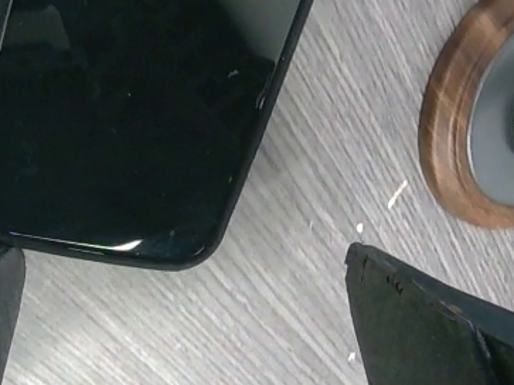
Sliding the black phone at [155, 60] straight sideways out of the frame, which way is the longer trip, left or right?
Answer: Right
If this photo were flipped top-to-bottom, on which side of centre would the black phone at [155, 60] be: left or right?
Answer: Left
